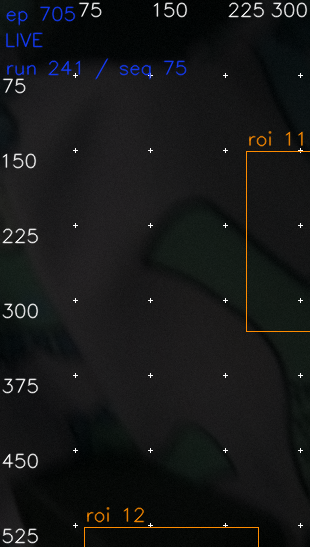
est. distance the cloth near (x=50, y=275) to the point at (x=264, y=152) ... 2.9 centimeters
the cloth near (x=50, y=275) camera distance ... 6.4 centimeters
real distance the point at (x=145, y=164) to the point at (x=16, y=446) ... 4.3 centimeters
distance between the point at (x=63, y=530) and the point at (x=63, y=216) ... 4.1 centimeters
